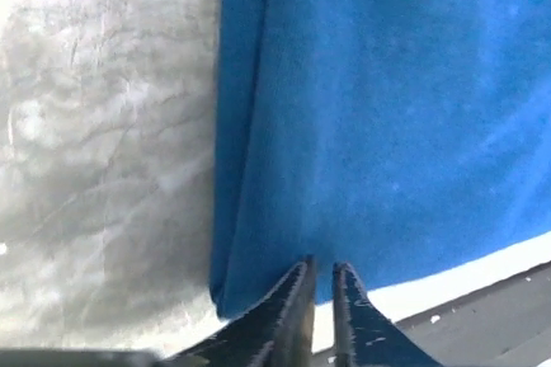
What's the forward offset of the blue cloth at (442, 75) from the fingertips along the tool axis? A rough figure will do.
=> about 0.04 metres
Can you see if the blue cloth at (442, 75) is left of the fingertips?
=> no
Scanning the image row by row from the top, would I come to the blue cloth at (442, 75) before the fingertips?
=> yes
